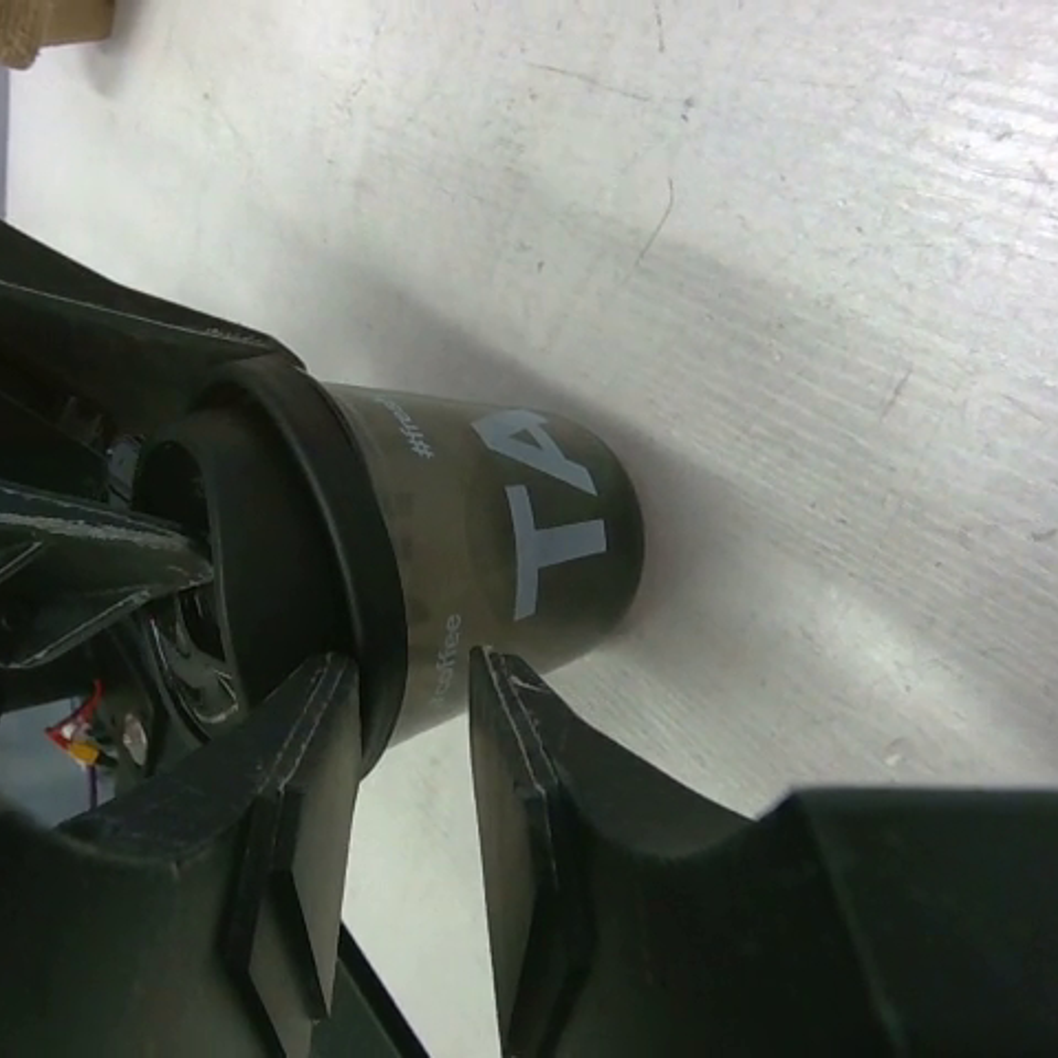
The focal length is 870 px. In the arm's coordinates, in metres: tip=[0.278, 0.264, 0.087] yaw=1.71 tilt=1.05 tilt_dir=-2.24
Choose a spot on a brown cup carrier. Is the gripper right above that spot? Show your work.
Brown cup carrier: at (18, 42)
Spot straight below the gripper: (407, 633)
Offset right in the image ~ -0.334 m
Offset up in the image ~ 0.187 m
Image right, in the arm's axes = (cos(yaw), sin(yaw)) = (cos(1.71), sin(1.71)) = (-0.139, 0.990)
Image up, in the arm's axes = (-sin(yaw), cos(yaw)) = (-0.990, -0.139)
Move = offset right * image right + offset up * image up = -0.334 * (-0.139, 0.990) + 0.187 * (-0.990, -0.139) = (-0.139, -0.357) m
Goal = tip + move = (0.278, 0.264) + (-0.139, -0.357) = (0.139, -0.093) m
Length of the move = sqrt((-0.139)**2 + (-0.357)**2) = 0.383 m
Lined up (within 0.02 m)? 0.383 >= 0.02, so no
